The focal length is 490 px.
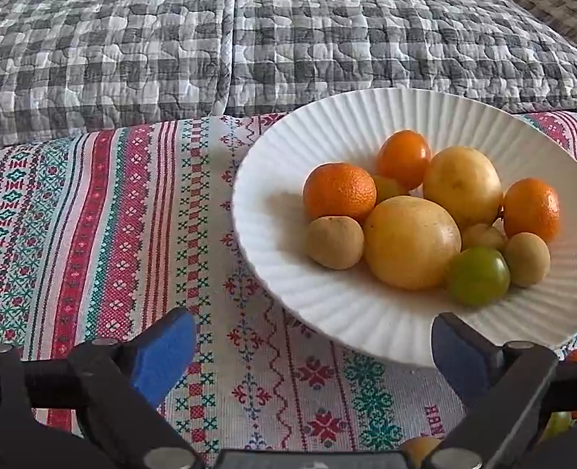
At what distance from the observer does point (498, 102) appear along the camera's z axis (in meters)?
0.35

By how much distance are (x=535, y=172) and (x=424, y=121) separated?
0.08 metres

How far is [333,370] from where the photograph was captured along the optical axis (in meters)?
0.22

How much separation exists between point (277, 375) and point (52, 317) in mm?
121

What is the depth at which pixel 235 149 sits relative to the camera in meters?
0.31

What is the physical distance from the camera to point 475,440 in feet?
0.21

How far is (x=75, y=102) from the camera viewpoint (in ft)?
1.10

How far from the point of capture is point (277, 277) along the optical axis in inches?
8.44

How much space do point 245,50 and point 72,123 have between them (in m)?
0.15

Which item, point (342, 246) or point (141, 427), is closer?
point (141, 427)

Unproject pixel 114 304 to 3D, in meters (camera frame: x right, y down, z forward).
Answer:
(-0.091, 0.037, 0.241)

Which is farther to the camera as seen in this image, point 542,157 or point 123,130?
point 123,130

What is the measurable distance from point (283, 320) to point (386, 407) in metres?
0.07

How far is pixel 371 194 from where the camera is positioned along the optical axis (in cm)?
24.2

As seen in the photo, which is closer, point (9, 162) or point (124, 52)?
point (9, 162)

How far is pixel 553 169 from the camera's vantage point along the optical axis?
27.0cm

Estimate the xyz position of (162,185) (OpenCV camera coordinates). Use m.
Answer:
(-0.081, -0.031, 0.305)

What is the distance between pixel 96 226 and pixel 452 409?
0.733ft

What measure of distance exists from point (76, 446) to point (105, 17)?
383 millimetres

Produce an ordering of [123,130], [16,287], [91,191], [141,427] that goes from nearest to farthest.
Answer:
[141,427] < [16,287] < [91,191] < [123,130]

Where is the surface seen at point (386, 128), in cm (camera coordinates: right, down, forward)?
(6.4, -6.9, 30.9)

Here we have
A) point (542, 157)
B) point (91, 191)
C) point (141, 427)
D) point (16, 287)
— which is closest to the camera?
point (141, 427)

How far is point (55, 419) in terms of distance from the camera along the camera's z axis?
0.20 m
